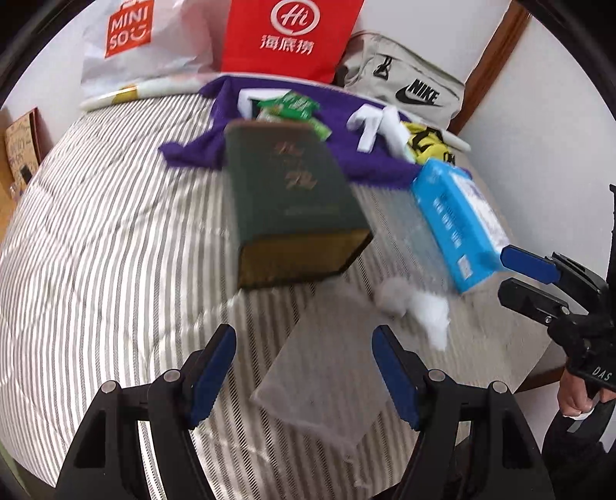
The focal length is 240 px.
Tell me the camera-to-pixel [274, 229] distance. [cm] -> about 11.3 cm
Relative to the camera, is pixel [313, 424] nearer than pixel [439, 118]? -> yes
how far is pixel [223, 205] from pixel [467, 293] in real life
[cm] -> about 27.1 cm
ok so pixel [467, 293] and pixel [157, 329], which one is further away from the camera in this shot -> pixel [467, 293]
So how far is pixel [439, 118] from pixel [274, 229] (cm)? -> about 57.5 cm
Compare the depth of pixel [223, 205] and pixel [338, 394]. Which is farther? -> pixel [223, 205]
